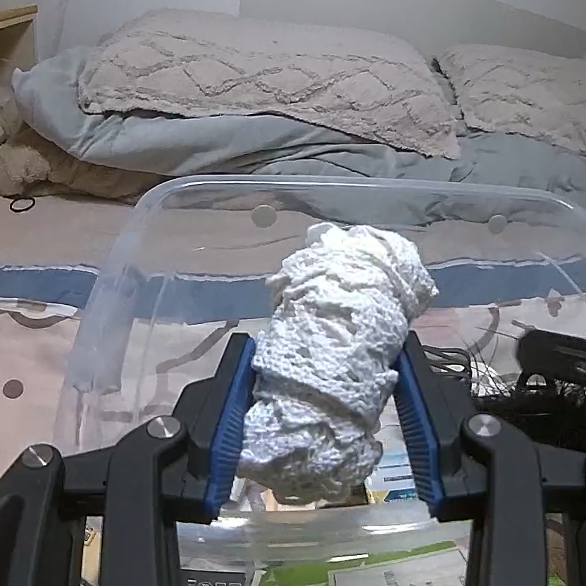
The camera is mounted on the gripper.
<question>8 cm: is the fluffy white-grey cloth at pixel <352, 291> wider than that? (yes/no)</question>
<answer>No.</answer>
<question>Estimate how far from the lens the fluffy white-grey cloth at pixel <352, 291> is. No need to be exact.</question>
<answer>Its depth is about 11 cm.</answer>
